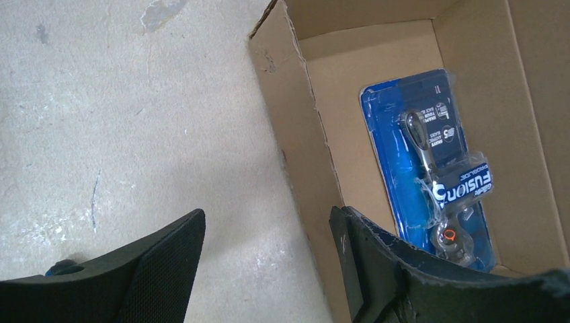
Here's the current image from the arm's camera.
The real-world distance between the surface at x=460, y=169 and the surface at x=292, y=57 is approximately seventeen centimetres.
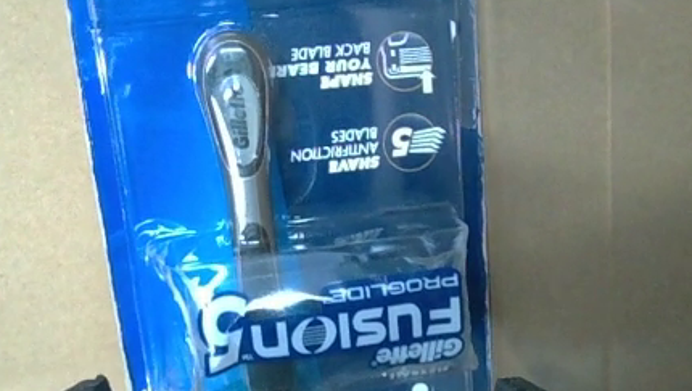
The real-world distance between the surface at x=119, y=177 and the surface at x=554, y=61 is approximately eleven centimetres.
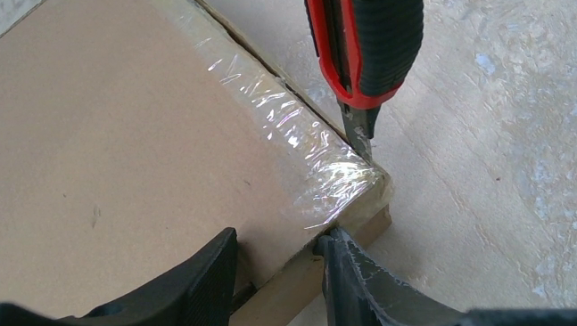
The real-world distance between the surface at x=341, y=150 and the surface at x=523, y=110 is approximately twelve centimetres.
